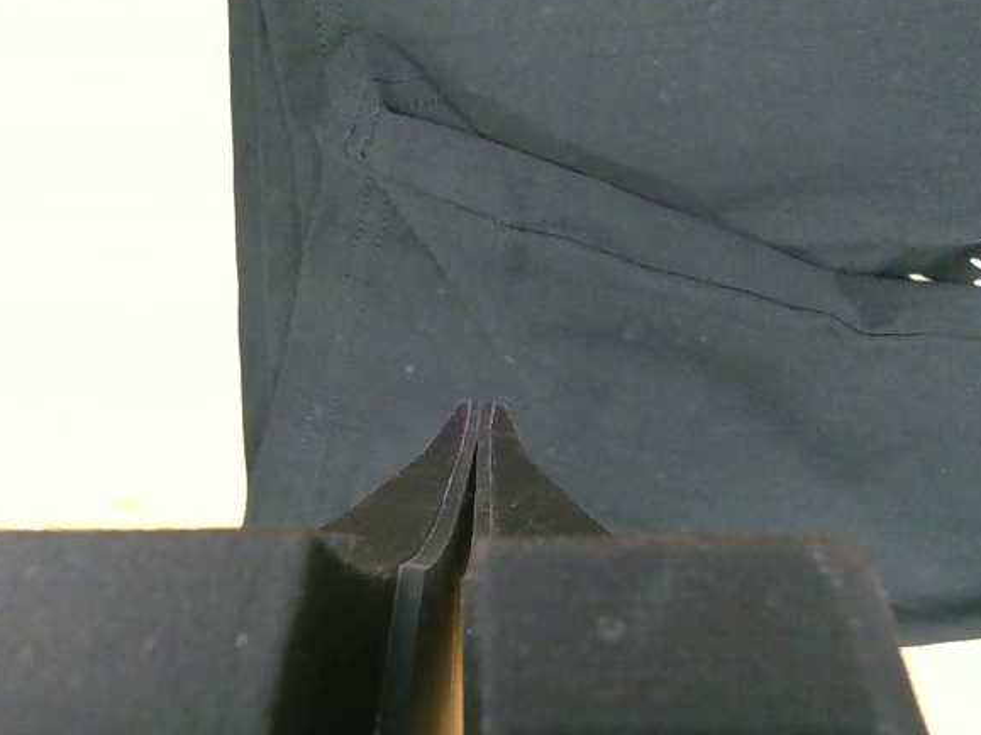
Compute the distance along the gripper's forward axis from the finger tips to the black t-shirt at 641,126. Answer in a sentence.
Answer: Only counting the approach direction, the black t-shirt at 641,126 is forward of the fingertip plane by 8.6 centimetres.
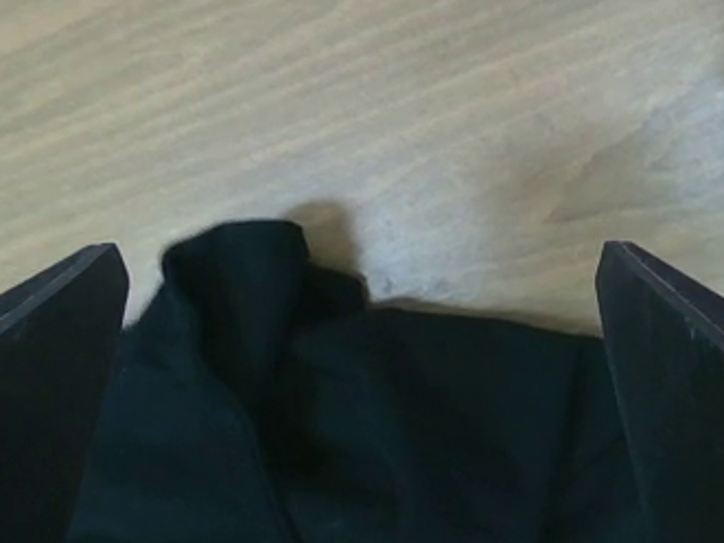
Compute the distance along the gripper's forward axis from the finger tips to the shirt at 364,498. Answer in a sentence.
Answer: Only counting the approach direction, the shirt at 364,498 is forward of the fingertip plane by 0.9 centimetres.
